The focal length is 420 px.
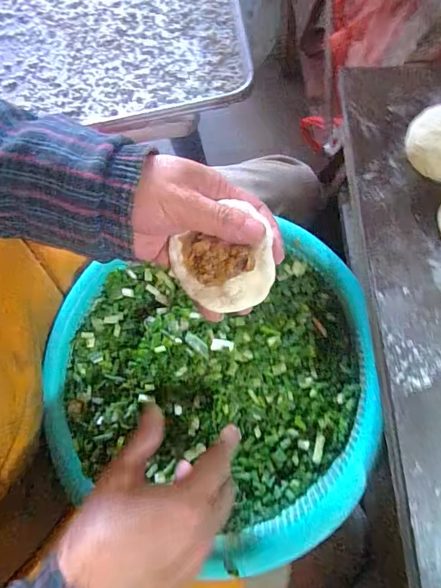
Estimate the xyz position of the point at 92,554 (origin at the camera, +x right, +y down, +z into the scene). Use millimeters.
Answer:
(-69, 140, 265)

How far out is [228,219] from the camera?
266 millimetres

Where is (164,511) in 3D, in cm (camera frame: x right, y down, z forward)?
(-3.2, 12.6, 27.8)

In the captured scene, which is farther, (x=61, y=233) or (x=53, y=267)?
(x=53, y=267)

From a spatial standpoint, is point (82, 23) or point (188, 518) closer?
point (188, 518)

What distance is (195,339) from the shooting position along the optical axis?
1.278 ft

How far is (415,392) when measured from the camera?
1.013 ft

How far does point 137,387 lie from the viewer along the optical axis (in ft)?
1.310

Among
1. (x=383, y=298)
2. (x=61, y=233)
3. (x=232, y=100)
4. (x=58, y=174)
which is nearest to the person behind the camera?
(x=58, y=174)

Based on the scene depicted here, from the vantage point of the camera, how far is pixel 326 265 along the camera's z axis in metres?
0.377

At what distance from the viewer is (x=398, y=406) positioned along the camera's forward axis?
31.1 centimetres

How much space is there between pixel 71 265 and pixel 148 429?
0.168 metres

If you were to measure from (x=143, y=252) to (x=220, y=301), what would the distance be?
0.067 meters

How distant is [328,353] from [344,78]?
0.791 feet

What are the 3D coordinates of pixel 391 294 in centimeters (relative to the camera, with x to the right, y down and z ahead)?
(13.0, -0.2, 31.3)

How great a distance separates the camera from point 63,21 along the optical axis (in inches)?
25.67

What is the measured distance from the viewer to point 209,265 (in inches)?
10.82

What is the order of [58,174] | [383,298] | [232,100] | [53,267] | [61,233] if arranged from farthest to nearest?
[232,100] → [53,267] → [383,298] → [61,233] → [58,174]

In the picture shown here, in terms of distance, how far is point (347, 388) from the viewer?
0.381 metres

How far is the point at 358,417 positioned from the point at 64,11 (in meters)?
0.745

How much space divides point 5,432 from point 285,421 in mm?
225

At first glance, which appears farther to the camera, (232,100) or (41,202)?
(232,100)
